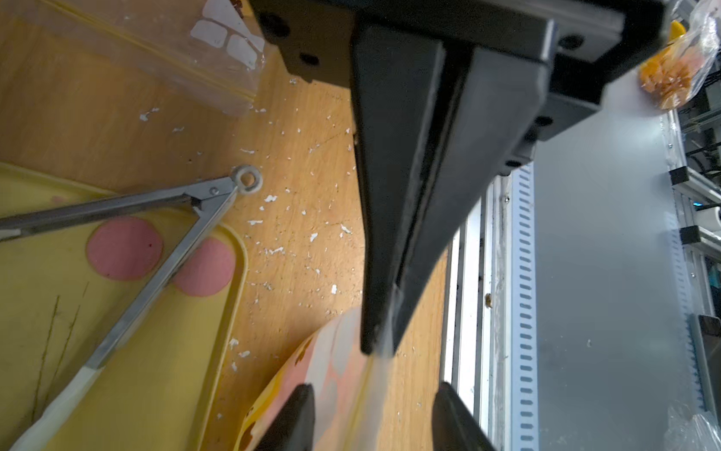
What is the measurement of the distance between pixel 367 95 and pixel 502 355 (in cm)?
33.9

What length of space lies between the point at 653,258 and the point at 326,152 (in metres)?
0.57

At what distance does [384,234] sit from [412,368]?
243 mm

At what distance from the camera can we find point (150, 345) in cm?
20.8

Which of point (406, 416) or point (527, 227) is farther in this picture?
point (527, 227)

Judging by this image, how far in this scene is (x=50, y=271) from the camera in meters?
0.20

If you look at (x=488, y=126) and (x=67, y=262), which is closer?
(x=488, y=126)

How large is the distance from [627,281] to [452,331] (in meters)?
0.34

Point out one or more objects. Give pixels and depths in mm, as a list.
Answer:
- smooth yellow plastic tray (147, 420): 197 mm

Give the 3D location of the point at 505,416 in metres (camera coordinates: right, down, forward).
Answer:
(0.156, 0.192, 0.304)

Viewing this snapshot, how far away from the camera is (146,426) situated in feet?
0.64

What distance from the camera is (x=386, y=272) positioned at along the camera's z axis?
0.268 feet

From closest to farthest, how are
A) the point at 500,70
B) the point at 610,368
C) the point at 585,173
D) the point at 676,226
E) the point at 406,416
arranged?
the point at 500,70, the point at 406,416, the point at 610,368, the point at 585,173, the point at 676,226

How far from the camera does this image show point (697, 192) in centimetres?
57.5

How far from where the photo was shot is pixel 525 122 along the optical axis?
0.07 meters

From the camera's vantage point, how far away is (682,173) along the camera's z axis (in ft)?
1.81

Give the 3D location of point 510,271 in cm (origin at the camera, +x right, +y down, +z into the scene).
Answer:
(18.5, 5.3, 35.1)

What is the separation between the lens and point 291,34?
80 mm
